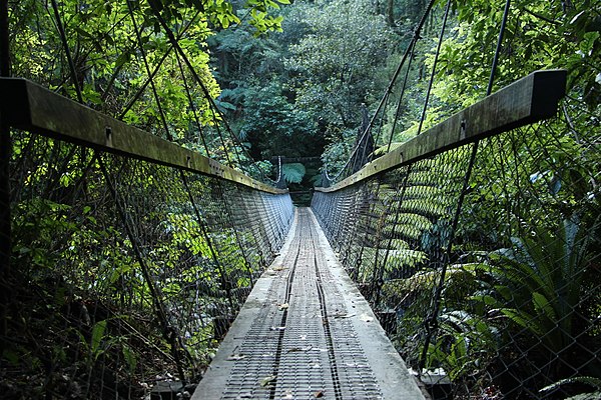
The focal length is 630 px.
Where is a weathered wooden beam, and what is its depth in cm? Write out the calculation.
Position in the image: (476, 122)
Edges: (318, 190), (564, 82)
Span in pixels = √((564 - 318)² + (190 - 82)²) = 269 px
Actual span ≈ 110.0 cm
Distance from the camera = focal length × actual span / span in pixels = 630 × 110.0 / 269 = 257.6 cm
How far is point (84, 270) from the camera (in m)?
3.120
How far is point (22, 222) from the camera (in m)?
2.853
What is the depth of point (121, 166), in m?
3.080
